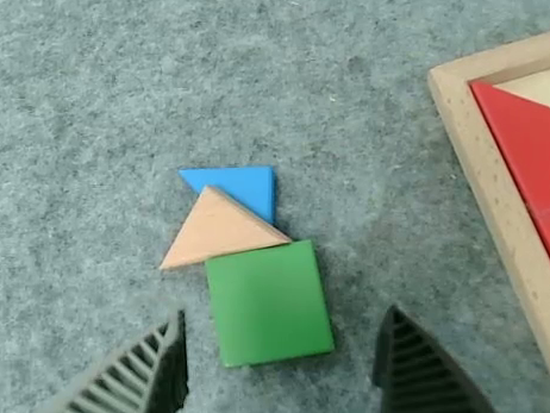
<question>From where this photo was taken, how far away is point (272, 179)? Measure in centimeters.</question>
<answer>17.0 centimeters</answer>
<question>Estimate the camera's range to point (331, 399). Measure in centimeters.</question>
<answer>15.0 centimeters</answer>
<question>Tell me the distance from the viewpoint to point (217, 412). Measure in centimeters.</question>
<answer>15.3 centimeters</answer>
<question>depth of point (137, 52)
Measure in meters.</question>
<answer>0.204 meters</answer>
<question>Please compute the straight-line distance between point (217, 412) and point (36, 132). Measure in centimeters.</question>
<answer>12.3 centimeters</answer>
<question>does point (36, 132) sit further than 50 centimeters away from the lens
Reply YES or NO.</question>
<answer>NO</answer>
